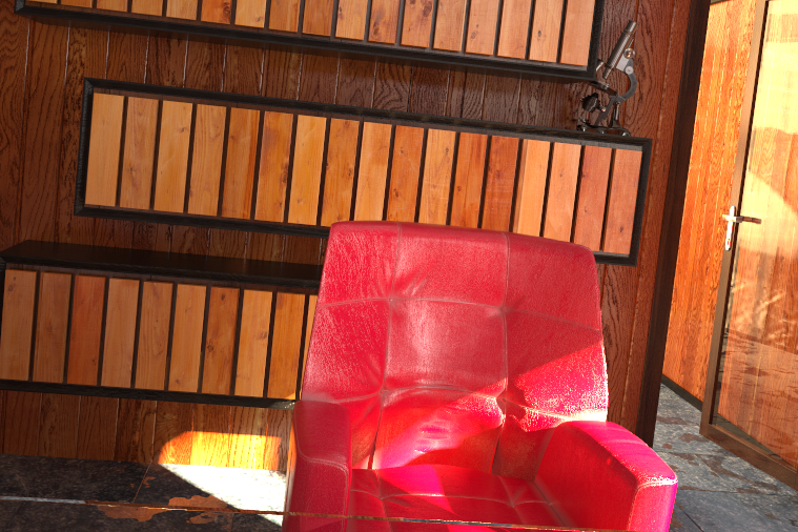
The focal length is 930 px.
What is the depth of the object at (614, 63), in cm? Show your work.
Edges: (630, 19), (615, 132)
Real size: about 35.0 cm
Apparent size = sqrt((630 - 615)^2 + (132 - 19)^2) = 114 px
Depth = focal length * real size / apparent size = 930 * 35.0 / 114 = 285.5 cm
